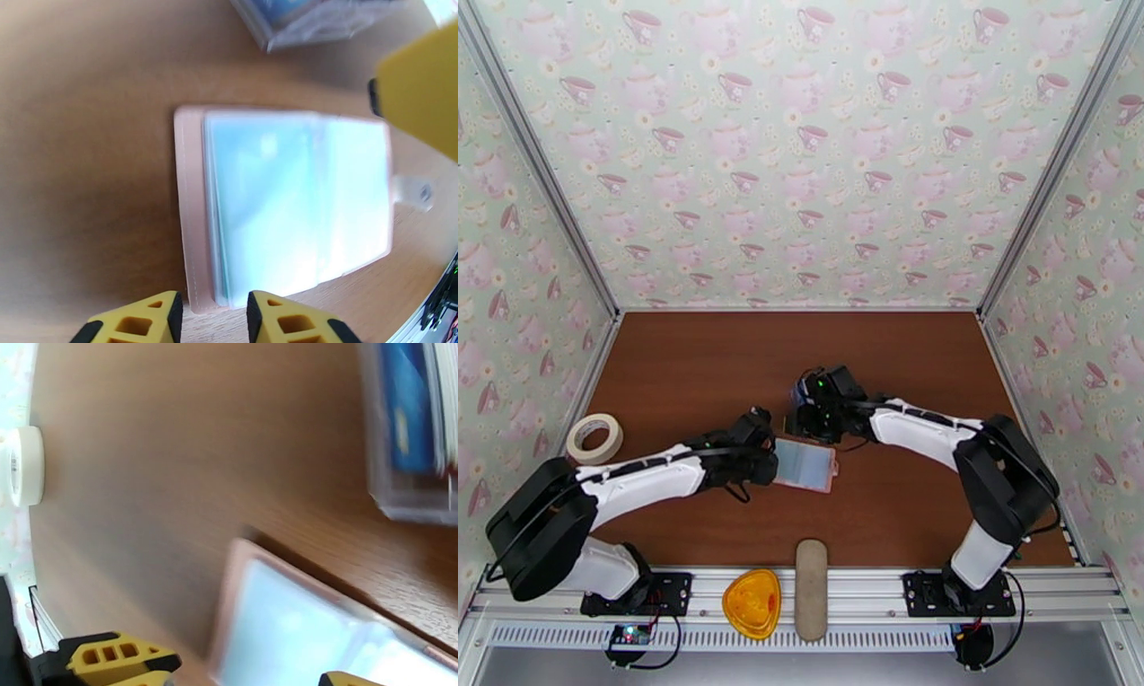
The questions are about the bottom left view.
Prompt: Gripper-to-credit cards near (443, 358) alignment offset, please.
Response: 36 mm to the right, 87 mm up

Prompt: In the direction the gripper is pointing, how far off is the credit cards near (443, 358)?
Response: 7 mm

